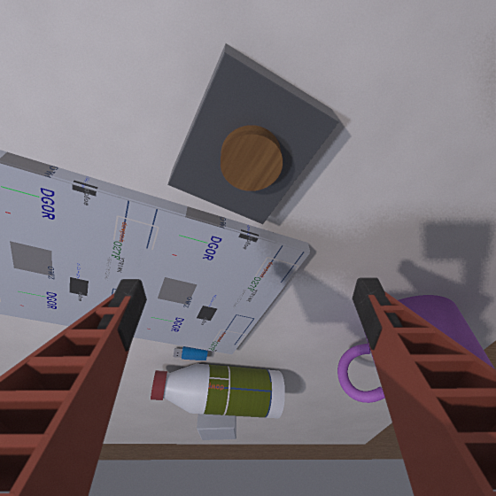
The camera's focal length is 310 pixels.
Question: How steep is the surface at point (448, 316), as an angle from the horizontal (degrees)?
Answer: 90°

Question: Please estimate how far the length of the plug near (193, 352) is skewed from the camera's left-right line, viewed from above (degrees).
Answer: 12°

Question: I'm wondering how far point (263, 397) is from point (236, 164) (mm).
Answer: 277 mm

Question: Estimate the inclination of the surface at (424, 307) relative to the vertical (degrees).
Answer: 0°

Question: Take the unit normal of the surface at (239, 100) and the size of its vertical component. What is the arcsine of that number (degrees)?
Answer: 90°

